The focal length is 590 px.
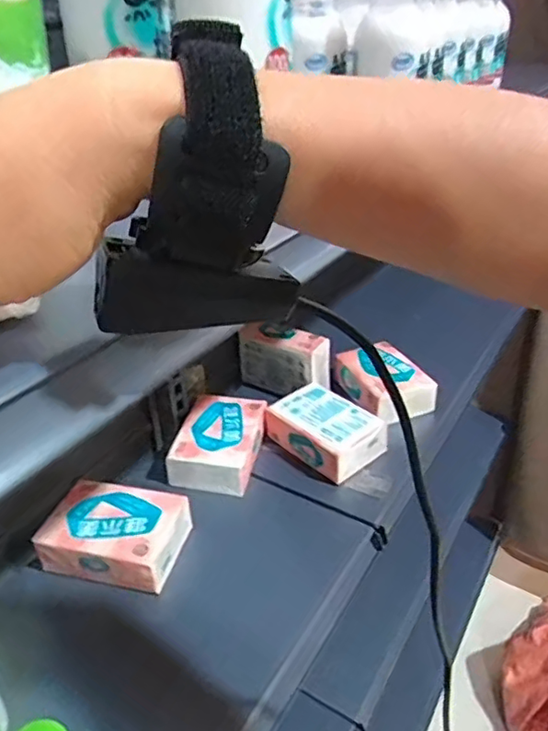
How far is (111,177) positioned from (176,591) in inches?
25.60

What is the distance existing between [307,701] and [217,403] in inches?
19.69

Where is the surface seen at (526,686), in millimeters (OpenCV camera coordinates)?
(536, 680, 1245)

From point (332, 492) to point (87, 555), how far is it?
0.928 feet

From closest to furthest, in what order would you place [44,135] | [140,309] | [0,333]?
[44,135]
[140,309]
[0,333]

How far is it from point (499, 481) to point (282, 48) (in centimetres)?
134.9

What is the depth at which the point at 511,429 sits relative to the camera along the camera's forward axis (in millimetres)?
1414

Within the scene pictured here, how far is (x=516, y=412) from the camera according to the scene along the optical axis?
138.6cm

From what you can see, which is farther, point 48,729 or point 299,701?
point 299,701

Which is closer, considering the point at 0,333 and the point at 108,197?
the point at 108,197

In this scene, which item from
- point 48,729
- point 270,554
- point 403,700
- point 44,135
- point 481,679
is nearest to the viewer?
point 44,135

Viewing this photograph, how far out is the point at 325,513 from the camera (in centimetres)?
68.0

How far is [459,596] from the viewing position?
5.121ft

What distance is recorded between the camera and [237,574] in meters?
0.71

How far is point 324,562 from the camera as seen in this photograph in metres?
0.69

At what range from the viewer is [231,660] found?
2.295 ft

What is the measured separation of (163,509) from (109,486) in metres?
0.08

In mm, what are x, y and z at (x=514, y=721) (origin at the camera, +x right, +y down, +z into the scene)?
(524, 774, 1278)

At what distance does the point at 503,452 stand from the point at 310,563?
0.94m

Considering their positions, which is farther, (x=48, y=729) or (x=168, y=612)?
(x=168, y=612)

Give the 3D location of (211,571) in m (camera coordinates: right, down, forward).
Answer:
(-0.076, 0.251, 0.716)

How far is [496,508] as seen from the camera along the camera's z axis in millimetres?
1524

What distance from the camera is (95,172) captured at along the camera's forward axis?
15.7 centimetres
